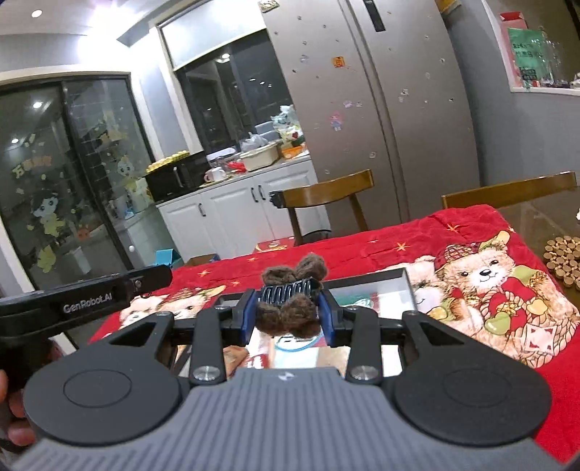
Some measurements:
Distance from camera: which is greater, the spot at pixel (x=232, y=187) or the black shallow tray at (x=407, y=286)?
Answer:
The spot at pixel (x=232, y=187)
Estimate how far from the lens the spot at pixel (x=114, y=196) is. I need it in metres.
Answer:
1.81 meters
Between the spot at pixel (x=206, y=149) and the spot at pixel (x=113, y=247), which is nearer the lens?
Answer:
The spot at pixel (x=113, y=247)
